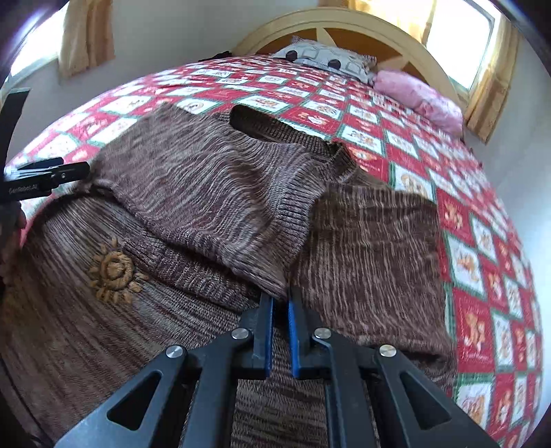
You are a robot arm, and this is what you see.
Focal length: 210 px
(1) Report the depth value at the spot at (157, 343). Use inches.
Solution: Approximately 4.0 inches
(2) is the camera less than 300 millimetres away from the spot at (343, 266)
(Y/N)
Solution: Y
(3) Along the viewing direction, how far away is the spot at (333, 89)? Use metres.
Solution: Approximately 0.568 metres
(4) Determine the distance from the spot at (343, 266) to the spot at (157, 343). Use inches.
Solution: Approximately 5.3 inches
